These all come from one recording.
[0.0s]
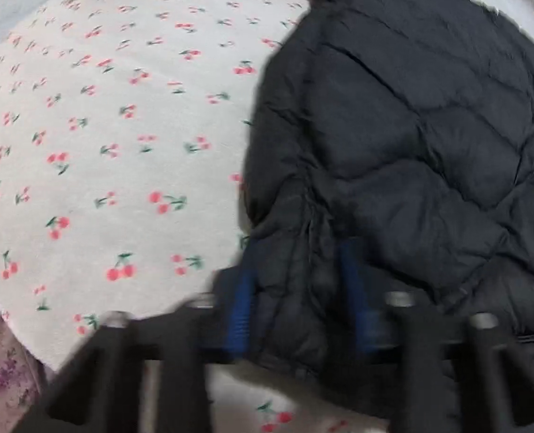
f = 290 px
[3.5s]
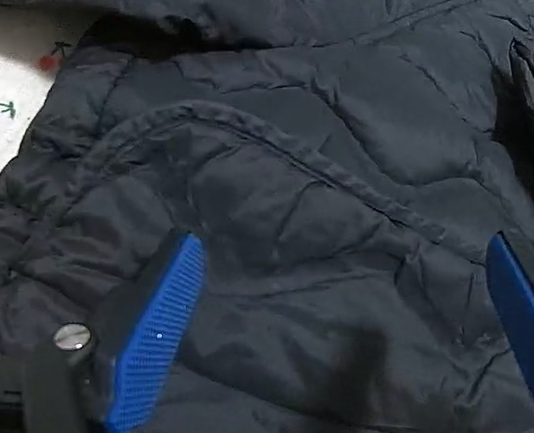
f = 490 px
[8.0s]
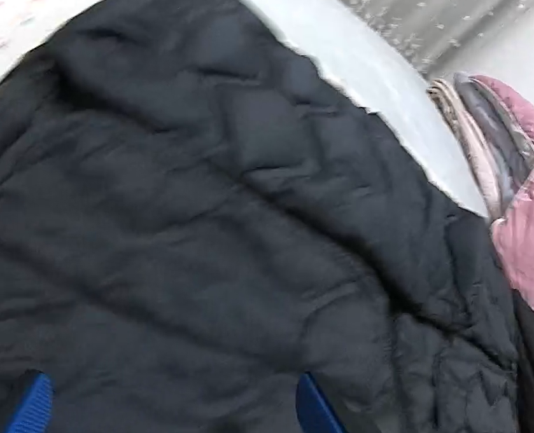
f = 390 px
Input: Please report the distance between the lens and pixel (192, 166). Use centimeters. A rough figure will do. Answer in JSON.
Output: {"value_cm": 21}
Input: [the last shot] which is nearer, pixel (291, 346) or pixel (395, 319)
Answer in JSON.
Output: {"value": "pixel (291, 346)"}
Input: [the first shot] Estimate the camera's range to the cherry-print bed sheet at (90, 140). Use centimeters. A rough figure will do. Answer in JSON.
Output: {"value_cm": 15}
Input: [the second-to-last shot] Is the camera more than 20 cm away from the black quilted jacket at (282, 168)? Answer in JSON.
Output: {"value": false}
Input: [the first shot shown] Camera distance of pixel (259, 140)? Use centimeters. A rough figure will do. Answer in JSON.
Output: {"value_cm": 14}
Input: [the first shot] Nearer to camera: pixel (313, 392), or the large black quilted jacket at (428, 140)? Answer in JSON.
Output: {"value": "pixel (313, 392)"}
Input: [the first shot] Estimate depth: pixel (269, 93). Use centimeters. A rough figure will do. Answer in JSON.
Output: {"value_cm": 15}
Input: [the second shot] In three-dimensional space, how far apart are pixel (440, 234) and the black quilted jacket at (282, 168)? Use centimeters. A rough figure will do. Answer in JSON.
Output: {"value_cm": 7}
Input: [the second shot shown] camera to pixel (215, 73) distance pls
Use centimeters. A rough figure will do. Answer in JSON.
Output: {"value_cm": 18}
